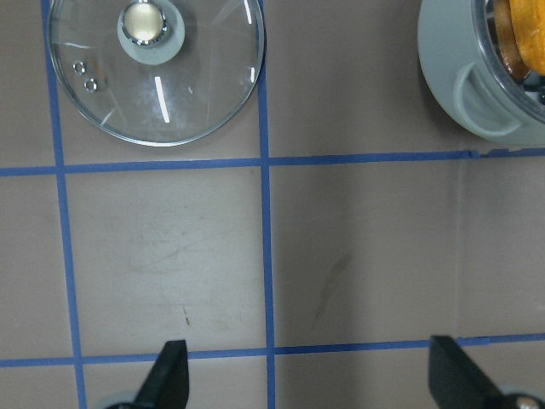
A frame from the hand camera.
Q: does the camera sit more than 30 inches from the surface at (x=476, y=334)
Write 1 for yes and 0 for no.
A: 0
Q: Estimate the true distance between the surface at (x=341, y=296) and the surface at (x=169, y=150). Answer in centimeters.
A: 27.5 centimeters
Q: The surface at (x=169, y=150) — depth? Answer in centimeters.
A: 46.4 centimeters
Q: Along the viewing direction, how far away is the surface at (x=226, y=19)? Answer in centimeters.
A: 44.8 centimeters
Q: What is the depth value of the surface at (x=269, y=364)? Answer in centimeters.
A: 50.0 centimeters
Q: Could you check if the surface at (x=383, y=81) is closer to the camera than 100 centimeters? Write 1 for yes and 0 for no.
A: 1
